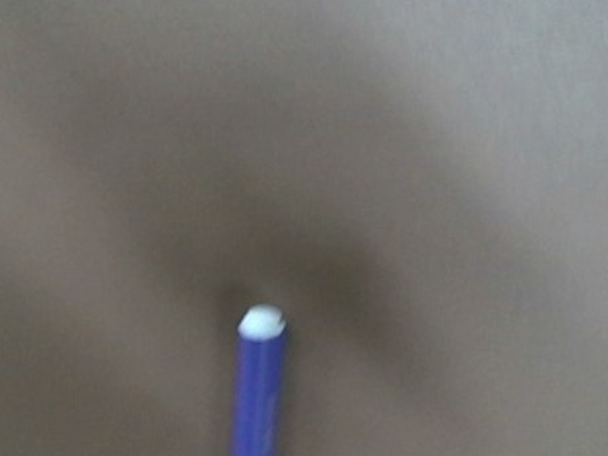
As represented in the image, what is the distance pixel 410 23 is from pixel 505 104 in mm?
39

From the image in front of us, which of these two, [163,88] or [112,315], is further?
[112,315]

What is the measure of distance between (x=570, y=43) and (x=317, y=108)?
78 millimetres

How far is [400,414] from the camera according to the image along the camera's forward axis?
0.278 m

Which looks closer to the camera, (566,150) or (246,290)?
(566,150)

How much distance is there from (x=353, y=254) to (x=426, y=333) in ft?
0.121

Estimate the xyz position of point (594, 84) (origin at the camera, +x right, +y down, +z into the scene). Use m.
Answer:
(0.087, -0.043, 0.245)

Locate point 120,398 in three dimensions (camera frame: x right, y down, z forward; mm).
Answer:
(-69, 64, 289)

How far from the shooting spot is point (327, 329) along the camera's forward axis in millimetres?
274

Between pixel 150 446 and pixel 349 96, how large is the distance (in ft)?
0.491

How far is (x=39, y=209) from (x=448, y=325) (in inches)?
5.85

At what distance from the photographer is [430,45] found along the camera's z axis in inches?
9.75

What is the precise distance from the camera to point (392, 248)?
0.264 m

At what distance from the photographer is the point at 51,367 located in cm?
28.9

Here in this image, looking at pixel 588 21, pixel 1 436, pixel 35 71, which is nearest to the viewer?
pixel 588 21

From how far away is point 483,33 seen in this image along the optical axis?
0.245 meters

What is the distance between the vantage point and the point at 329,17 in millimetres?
249

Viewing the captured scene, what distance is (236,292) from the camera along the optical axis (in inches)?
10.79

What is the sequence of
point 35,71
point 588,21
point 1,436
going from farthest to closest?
point 1,436 > point 35,71 > point 588,21

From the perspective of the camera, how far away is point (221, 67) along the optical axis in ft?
0.841

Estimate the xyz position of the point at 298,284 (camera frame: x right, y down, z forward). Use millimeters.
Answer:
(-2, 20, 271)

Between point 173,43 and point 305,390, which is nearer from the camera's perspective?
point 173,43

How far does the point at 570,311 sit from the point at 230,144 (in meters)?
0.124
